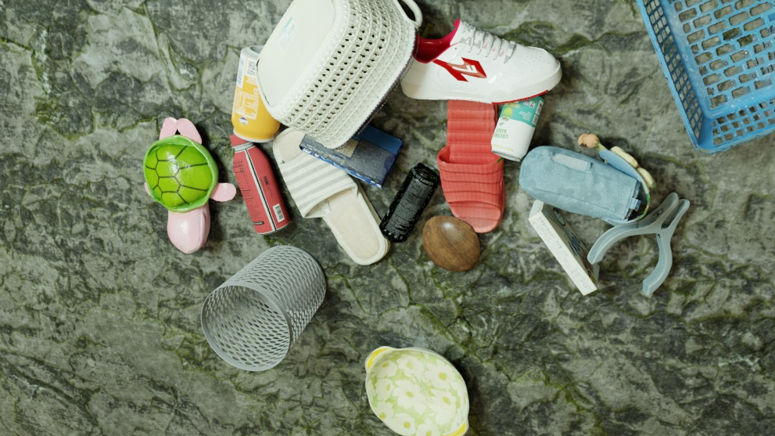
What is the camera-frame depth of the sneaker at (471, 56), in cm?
102.9
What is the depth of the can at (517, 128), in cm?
106.0
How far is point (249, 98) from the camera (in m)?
1.119
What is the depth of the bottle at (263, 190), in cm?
122.8
